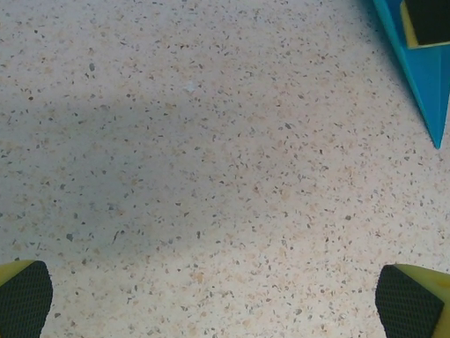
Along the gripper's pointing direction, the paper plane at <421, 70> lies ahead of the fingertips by 20 centimetres.
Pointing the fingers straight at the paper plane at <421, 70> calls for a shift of 16 centimetres right and 1 centimetre up.
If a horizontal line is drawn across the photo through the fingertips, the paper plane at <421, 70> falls above it.
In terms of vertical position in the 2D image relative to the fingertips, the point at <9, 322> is further down.
